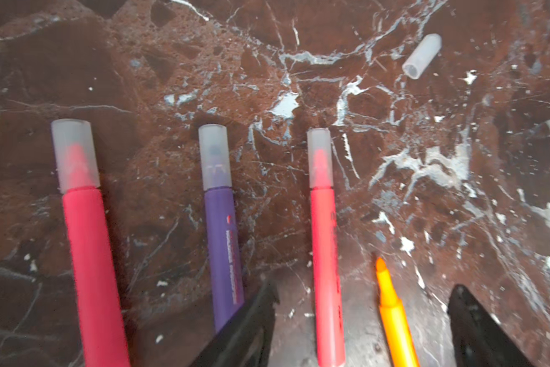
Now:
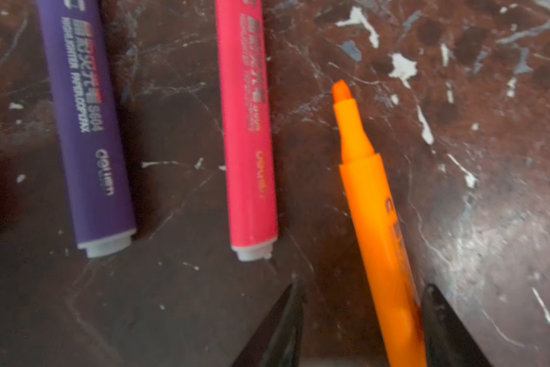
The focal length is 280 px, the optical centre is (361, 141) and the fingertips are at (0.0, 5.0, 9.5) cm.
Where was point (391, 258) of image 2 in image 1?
[412, 366]
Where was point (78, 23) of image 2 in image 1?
[232, 231]
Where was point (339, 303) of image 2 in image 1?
out of view
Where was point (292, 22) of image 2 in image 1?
[348, 220]
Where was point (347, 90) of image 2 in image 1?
[384, 264]
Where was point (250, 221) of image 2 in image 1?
[335, 353]
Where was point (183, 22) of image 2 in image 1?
[285, 222]
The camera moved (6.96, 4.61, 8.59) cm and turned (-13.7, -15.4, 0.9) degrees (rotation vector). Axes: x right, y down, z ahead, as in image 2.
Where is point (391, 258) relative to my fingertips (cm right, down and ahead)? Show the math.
Same point in image 1: (412, 366)
Lens distortion: small
With the camera's turn undone = (412, 366) rotated by (13.7, 15.4, -0.9) degrees = (485, 284)
Disparity in x = 485 - 391 = 94 px
Pixels from centre = 485 - 361 = 124 px
Depth = (focal length * move right - pixels from centre * move ahead) / disparity = (280 * 6.96 - 124 * 8.59) / 94 = (1948.8 - 1065.16) / 94 = 883.64 / 94 = 9.4 cm
Right of the camera ≈ 1.0 cm
Down from the camera ≈ 3.7 cm
From the fingertips = (right, down, depth) - fingertips = (1.0, 3.7, 9.4) - (0.0, 5.0, 9.5) = (1.0, -1.3, -0.1) cm
Is that point where the fingertips would close? maybe
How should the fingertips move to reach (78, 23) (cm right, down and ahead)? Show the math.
Same point in image 1: (232, 231)
Lens distortion: small
With the camera's turn undone = (232, 231) rotated by (13.7, 15.4, -0.9) degrees = (319, 158)
Disparity in x = 319 - 78 = 241 px
Pixels from centre = 319 - 361 = -42 px
Depth = (focal length * move right - pixels from centre * move ahead) / disparity = (280 * 6.96 - (-42) * 8.59) / 241 = (1948.8 - (-360.78)) / 241 = 2309.58 / 241 = 9.6 cm
Right of the camera ≈ -9.7 cm
Down from the camera ≈ -3.8 cm
From the fingertips = (right, down, depth) - fingertips = (-9.7, -3.8, 9.6) - (0.0, 5.0, 9.5) = (-9.7, -8.8, 0.1) cm
Is that point where the fingertips would close? no
